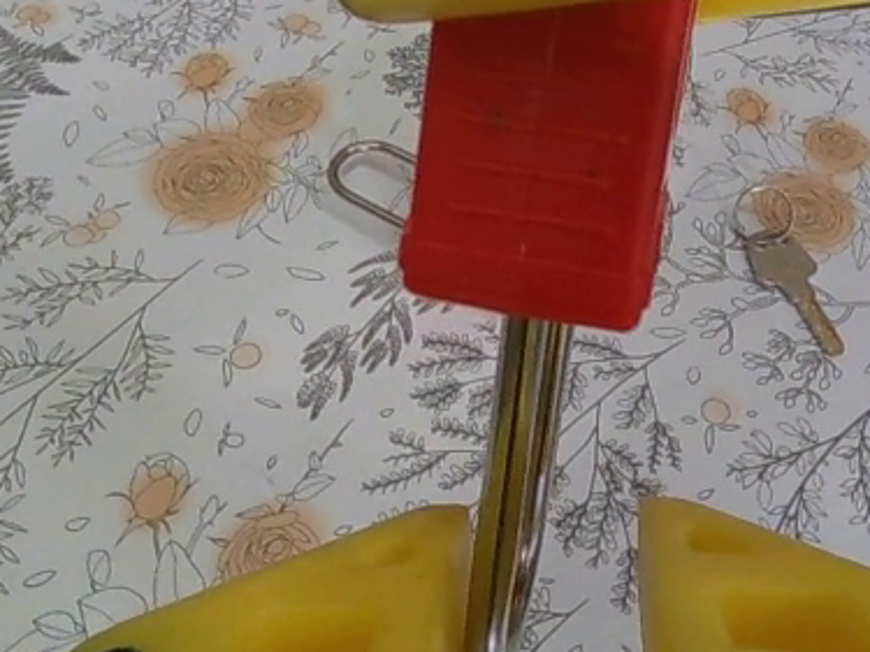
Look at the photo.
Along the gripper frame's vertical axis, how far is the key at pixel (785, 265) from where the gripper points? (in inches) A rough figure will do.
3 inches down

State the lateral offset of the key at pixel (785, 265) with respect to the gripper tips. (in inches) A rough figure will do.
3 inches right

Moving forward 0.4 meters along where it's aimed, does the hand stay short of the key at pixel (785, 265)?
No

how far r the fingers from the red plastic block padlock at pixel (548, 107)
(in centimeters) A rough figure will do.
Approximately 5 centimeters

